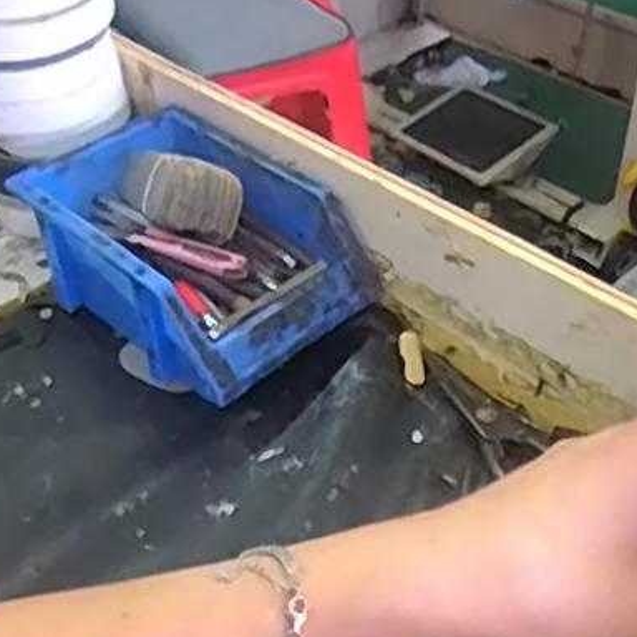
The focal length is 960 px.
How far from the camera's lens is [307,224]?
557 mm

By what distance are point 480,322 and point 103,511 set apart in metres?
0.211

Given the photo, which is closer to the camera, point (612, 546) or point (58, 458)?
point (612, 546)

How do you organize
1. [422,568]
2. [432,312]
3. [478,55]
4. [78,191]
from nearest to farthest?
[422,568] → [432,312] → [78,191] → [478,55]

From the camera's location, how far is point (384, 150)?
2.363 meters

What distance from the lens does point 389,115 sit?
2.365 meters

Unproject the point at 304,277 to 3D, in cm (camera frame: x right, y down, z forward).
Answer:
(-0.8, -2.3, 53.6)

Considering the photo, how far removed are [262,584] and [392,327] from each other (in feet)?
1.043

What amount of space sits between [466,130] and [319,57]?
684mm

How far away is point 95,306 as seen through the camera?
22.96 inches

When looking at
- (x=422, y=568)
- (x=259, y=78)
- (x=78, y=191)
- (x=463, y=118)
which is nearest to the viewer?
(x=422, y=568)

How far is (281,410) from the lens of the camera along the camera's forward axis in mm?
509

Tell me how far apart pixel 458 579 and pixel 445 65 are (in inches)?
107.72

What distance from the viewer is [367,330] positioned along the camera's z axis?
1.800 ft

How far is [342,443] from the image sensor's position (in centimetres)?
49.1

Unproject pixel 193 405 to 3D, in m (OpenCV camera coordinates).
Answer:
(-0.067, 0.046, 0.519)

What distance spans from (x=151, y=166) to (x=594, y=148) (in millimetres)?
2181

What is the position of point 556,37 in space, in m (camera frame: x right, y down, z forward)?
(0.597, -0.705, 2.377)

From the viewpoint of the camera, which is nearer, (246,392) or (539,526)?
(539,526)

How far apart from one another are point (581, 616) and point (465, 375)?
27.5cm

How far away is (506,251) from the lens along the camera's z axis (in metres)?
0.476

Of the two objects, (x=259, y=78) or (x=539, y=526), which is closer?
(x=539, y=526)

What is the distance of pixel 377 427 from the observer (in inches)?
19.58
